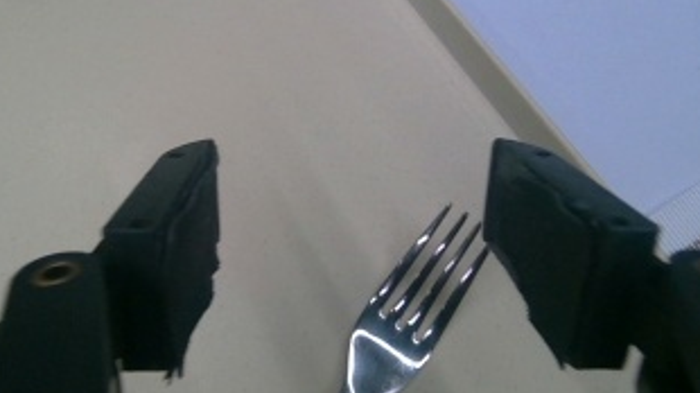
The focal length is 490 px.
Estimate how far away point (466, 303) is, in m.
0.164
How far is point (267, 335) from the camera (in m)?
0.162
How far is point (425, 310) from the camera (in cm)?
16.3
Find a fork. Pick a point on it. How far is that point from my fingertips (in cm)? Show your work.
Where the fingertips would meet: pixel (347, 173), depth ≈ 11.2 cm
Fork: pixel (394, 342), depth ≈ 15.9 cm
Ahead = object depth - fingertip depth = 15.9 - 11.2 = 4.7 cm
Right of the fingertips ≈ 1.9 cm
Down from the fingertips ≈ 5.8 cm
Straight-line distance = √(ahead² + right² + down²) = √(4.7² + 1.9² + 5.8²) = 7.7 cm
